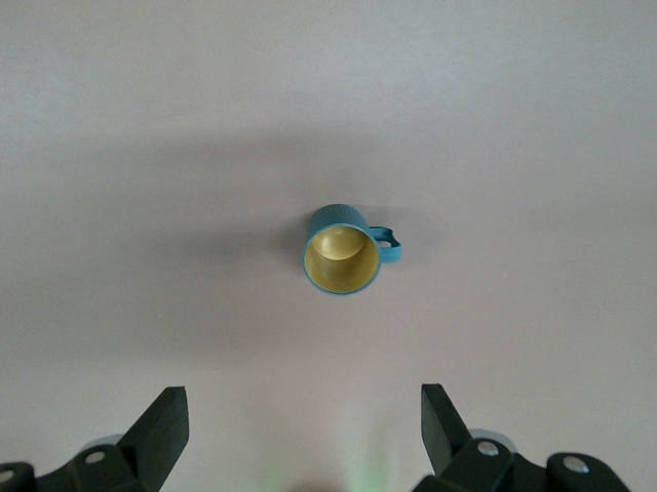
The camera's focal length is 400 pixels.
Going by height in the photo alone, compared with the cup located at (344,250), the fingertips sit lower.
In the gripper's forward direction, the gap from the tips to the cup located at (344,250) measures 35 centimetres.
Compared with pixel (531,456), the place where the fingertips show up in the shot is higher.
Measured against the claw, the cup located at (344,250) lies right.
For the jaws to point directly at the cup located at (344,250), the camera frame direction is up.
